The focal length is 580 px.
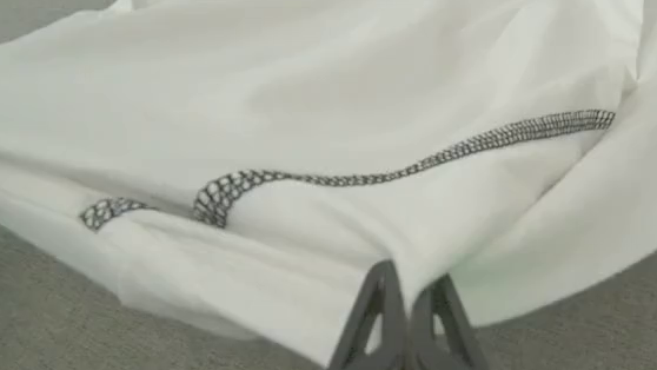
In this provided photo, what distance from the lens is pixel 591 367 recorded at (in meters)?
0.19

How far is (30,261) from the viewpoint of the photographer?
0.959 ft

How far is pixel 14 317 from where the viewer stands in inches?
10.70

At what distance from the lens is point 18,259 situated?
296 mm

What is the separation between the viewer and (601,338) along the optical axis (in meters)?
0.20
